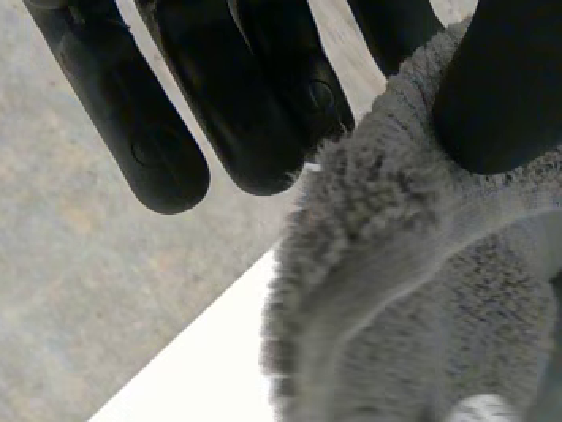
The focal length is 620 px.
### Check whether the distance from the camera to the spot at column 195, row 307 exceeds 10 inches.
yes

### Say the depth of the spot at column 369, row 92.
It's about 64 centimeters away.

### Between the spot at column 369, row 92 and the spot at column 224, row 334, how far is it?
About 29 centimeters.

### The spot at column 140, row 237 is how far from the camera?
The spot at column 140, row 237 sits about 61 centimeters away.

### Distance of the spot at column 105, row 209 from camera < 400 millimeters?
no

